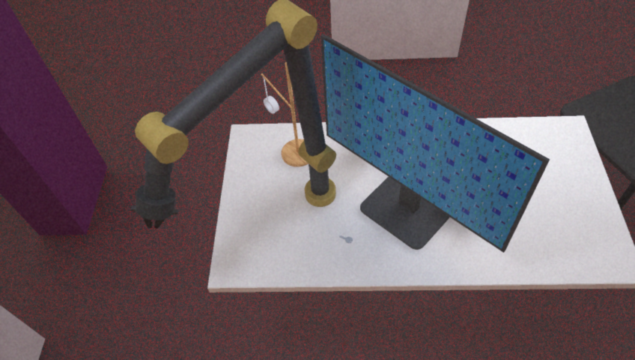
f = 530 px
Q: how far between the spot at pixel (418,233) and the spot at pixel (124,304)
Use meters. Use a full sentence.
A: Going straight from the spot at pixel (418,233) to the spot at pixel (124,304) covers 1.37 meters.
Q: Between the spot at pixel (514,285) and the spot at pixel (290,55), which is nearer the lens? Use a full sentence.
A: In the depth comparison of the spot at pixel (290,55) and the spot at pixel (514,285), the closer one is the spot at pixel (290,55).
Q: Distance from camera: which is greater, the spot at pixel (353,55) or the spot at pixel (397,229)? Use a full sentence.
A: Between the spot at pixel (397,229) and the spot at pixel (353,55), the one that lies farther from the camera is the spot at pixel (397,229).
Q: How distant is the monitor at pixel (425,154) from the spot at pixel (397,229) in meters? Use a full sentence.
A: The actual distance between the spot at pixel (397,229) and the monitor at pixel (425,154) is close to 0.29 meters.
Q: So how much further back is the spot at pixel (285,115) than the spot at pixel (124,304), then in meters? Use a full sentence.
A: The difference in camera distance, the spot at pixel (285,115) minus the spot at pixel (124,304), is 0.59 meters.
